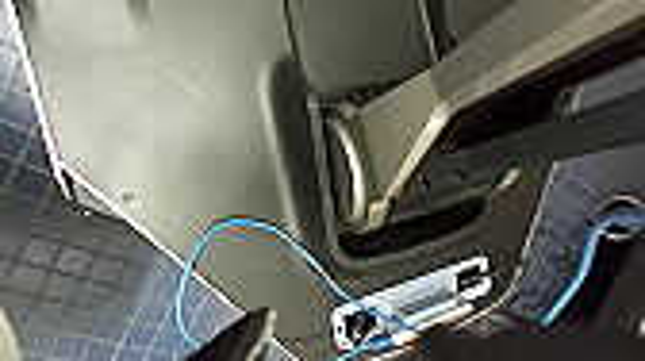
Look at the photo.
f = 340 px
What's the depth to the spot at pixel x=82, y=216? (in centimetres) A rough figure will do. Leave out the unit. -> 59
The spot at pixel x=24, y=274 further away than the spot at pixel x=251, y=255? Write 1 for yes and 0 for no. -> 1
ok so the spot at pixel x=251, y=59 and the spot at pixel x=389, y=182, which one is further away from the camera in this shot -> spot at pixel x=251, y=59
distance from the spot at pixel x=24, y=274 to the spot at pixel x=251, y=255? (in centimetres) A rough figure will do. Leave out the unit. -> 49
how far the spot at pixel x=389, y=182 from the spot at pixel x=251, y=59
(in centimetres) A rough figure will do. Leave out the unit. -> 18
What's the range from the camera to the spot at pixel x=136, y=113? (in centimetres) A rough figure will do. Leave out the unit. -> 31
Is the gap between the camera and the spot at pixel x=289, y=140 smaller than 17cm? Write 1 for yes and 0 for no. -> 0
